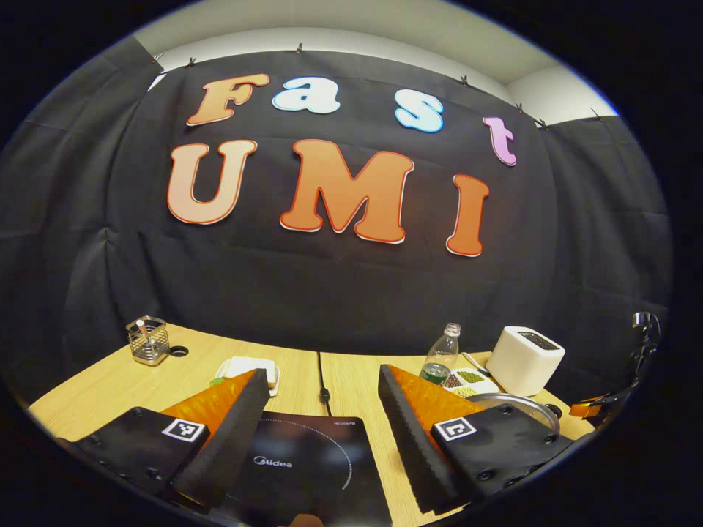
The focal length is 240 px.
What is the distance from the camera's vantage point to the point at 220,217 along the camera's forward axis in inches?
24.30

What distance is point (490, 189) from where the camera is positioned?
72.0 centimetres

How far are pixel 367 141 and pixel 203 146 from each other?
0.560m

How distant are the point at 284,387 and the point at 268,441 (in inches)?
7.69

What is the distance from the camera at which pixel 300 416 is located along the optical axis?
321 millimetres

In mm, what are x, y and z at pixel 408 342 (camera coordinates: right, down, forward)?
(200, 296, 733)

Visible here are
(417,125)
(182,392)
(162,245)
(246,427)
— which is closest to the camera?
(246,427)

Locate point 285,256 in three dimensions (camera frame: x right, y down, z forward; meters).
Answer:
(-0.187, -0.023, 0.650)

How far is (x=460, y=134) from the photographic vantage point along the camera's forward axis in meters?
0.687

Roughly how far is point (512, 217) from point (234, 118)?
110.8 cm

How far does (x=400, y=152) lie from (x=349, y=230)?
1.114 ft

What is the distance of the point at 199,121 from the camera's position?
0.589 m

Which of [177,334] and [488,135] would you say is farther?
[488,135]

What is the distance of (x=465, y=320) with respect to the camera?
29.68 inches

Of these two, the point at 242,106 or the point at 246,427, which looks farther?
the point at 242,106

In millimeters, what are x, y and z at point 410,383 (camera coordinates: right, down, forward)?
(36, 77, 116)

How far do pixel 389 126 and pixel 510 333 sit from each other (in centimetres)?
79.0

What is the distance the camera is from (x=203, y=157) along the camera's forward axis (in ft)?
1.966

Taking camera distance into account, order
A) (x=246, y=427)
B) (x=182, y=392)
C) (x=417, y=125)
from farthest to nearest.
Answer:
(x=417, y=125) > (x=182, y=392) > (x=246, y=427)

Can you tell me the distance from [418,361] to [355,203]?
0.541 meters

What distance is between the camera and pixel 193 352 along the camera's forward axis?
0.474 m

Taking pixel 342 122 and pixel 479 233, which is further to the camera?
pixel 479 233

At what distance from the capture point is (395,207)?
672 mm
